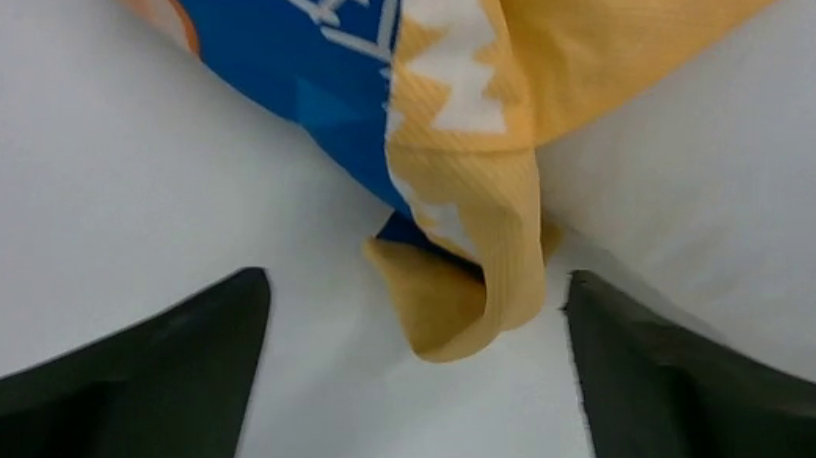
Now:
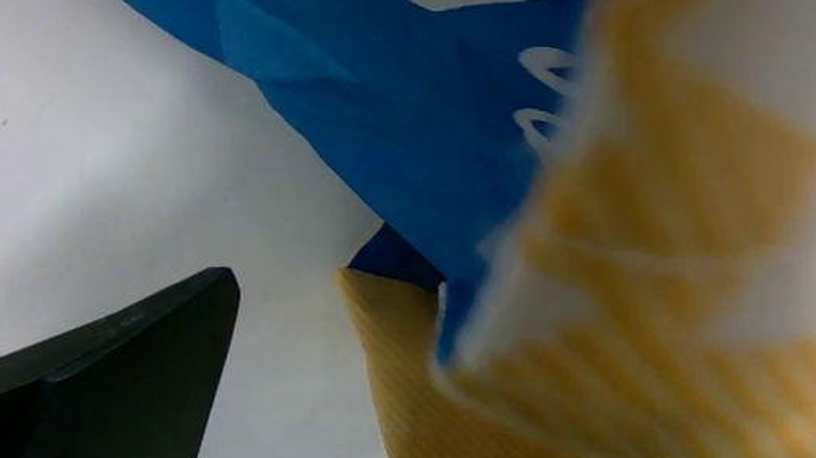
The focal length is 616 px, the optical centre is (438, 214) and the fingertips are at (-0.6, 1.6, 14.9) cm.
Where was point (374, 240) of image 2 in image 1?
[389, 222]
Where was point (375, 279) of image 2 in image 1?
[388, 242]
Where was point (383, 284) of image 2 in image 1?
[394, 244]
